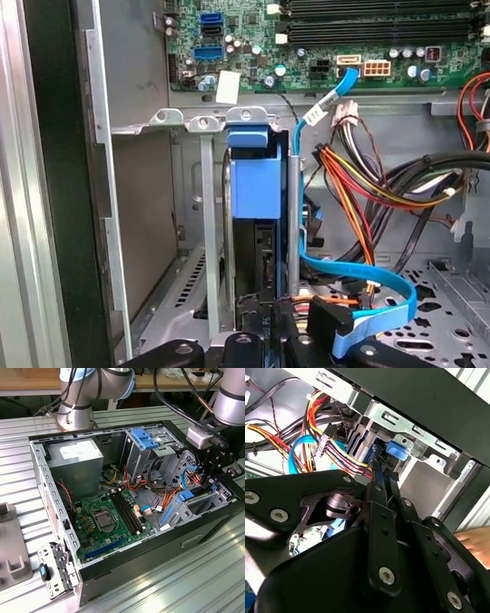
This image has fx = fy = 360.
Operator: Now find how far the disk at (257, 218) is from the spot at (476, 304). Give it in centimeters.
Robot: Straight line: 20.0 cm.
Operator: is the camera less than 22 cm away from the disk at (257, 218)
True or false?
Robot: true
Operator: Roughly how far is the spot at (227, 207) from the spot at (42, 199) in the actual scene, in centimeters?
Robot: The distance is about 26.8 cm.
